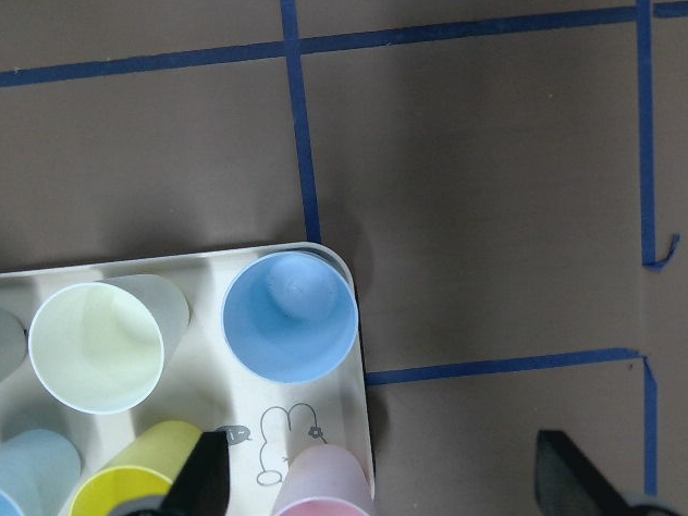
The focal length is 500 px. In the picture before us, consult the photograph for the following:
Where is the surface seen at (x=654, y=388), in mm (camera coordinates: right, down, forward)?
(235, 98, 378)

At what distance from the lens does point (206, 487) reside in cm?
12.1

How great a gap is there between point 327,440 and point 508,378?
14.5 cm

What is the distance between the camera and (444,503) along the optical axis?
0.391m

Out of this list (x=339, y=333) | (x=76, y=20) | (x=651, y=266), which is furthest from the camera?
(x=651, y=266)

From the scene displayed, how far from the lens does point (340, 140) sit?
0.351 metres

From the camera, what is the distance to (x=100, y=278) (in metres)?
0.360

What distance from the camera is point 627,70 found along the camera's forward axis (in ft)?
1.131

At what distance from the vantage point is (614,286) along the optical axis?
1.204 feet

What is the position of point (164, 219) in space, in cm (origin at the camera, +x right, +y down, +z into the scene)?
(-12.6, -2.7, 35.8)

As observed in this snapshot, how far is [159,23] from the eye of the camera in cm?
33.9

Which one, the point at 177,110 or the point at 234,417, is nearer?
the point at 177,110

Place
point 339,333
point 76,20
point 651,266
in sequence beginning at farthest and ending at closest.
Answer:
1. point 651,266
2. point 76,20
3. point 339,333

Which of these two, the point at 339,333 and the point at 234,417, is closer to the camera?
the point at 339,333

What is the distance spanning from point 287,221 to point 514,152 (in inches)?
6.54

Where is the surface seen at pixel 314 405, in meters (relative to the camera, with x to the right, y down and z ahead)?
(-0.022, 0.111, 0.379)

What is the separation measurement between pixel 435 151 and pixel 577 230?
117 millimetres

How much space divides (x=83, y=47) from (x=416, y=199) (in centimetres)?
24.9

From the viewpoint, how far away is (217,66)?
34.3 centimetres

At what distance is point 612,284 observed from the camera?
0.367 metres

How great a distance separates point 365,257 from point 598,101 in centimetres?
19.4

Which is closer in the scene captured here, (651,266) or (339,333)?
(339,333)

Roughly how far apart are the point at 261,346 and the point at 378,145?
158 mm
